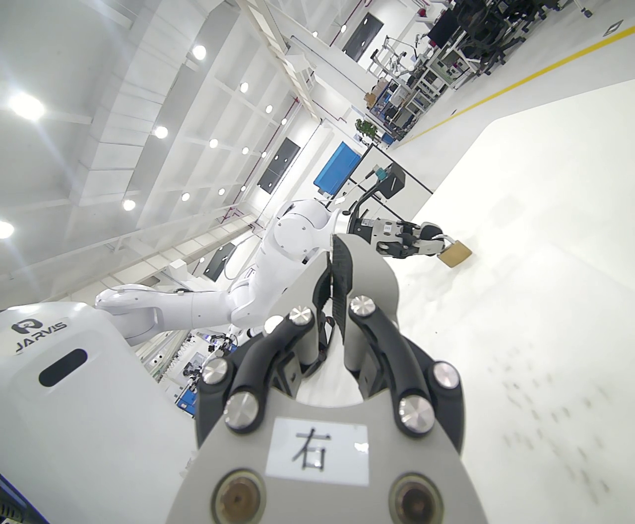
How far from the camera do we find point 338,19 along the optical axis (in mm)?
5324

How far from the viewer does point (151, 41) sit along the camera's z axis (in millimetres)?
2447

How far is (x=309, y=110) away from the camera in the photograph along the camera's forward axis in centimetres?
613.8

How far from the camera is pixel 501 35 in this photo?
311.9 centimetres

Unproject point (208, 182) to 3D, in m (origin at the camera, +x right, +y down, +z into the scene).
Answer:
(-2.560, -1.559, 5.382)

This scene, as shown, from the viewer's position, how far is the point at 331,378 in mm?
559

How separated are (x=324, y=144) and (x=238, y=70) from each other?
2.64 meters

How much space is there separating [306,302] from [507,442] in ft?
0.76

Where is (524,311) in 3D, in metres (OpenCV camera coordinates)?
(0.217, 0.066, 0.244)

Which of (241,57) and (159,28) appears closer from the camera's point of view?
(159,28)

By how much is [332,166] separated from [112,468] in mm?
2381

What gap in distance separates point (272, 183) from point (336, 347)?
6063mm

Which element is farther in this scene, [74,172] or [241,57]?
[241,57]

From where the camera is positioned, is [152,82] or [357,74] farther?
[357,74]

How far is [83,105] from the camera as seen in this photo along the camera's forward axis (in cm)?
240.1

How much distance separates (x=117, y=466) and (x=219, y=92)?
498.2 centimetres

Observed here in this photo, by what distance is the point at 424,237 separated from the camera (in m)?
0.40

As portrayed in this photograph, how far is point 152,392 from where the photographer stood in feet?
1.26

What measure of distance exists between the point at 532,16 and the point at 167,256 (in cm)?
754.0

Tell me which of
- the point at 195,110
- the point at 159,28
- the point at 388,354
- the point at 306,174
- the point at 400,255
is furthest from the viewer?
the point at 306,174

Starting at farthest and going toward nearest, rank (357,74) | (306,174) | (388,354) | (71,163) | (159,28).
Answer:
(306,174) → (357,74) → (71,163) → (159,28) → (388,354)

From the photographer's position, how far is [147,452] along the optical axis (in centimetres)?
31.3

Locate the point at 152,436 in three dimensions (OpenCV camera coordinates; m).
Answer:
(-0.256, 0.284, 0.332)
